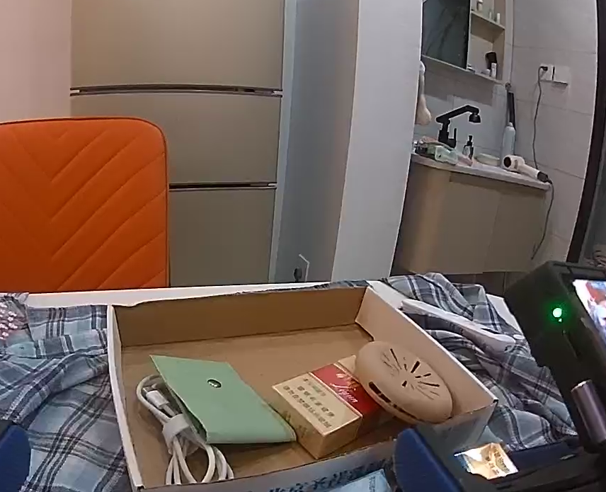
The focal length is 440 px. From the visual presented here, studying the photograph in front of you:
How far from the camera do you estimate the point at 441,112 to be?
1.883 m

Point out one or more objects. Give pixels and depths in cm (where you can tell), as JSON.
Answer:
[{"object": "shallow cardboard box", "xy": [437, 350], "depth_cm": 32.6}, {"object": "orange chair", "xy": [62, 209], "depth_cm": 55.9}, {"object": "white cable", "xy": [183, 435]}, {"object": "fridge", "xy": [179, 39], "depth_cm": 91.6}]

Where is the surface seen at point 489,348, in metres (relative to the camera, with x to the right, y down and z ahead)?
(0.174, 0.086, 0.365)

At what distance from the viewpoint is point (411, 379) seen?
0.295 metres

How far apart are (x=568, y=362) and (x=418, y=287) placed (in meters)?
0.386

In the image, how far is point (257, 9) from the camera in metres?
0.967

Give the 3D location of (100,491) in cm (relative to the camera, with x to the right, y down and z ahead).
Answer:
(-10.5, 13.2, 18.8)

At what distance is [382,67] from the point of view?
123.4 centimetres

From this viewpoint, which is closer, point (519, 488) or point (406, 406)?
point (519, 488)

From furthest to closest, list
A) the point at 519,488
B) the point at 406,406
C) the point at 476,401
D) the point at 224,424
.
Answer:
1. the point at 476,401
2. the point at 406,406
3. the point at 224,424
4. the point at 519,488

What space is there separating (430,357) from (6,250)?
595 mm

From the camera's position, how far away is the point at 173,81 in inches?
37.13

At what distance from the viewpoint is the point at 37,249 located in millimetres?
558

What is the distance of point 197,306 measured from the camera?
13.53 inches

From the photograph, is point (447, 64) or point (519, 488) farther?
point (447, 64)

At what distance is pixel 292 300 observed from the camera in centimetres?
38.4

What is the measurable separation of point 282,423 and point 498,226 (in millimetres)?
1609

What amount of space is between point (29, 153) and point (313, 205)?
1.053 m
